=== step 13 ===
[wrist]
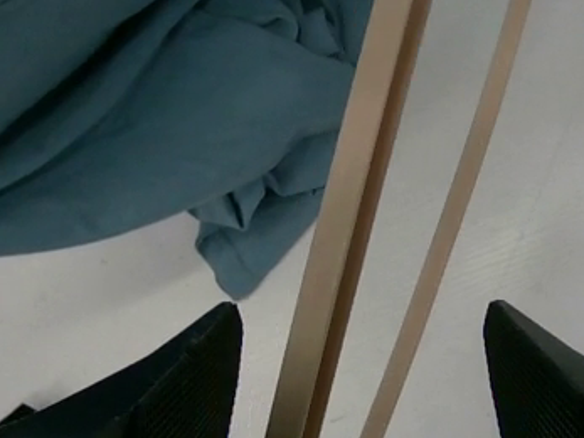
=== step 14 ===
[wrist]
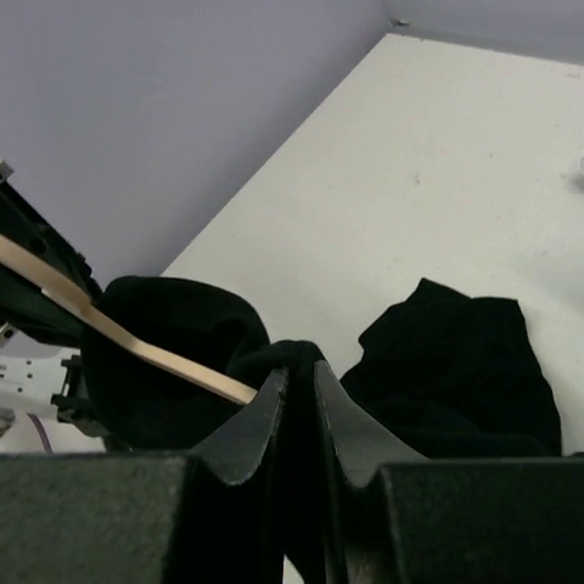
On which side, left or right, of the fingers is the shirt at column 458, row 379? right
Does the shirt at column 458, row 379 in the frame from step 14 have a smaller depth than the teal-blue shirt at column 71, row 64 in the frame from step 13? no
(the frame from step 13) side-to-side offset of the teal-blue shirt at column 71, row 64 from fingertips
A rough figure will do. left by 15 cm
